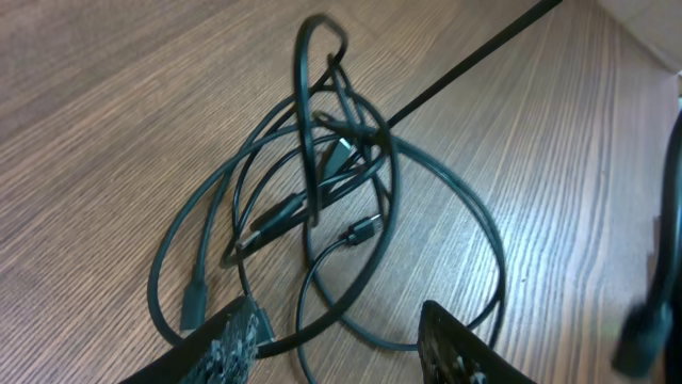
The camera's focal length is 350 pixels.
(1) By how much should the gripper move forward to bring its tips level with the small plug at (193, 314)?
[A] 2.5 in [B] 1.2 in
Solution: [A] 2.5 in
(2) What lateral offset do the fingertips have to make up to be aligned with the small plug at (193, 314)?
[A] left by 3.0 in [B] right by 3.0 in
Solution: [A] left by 3.0 in
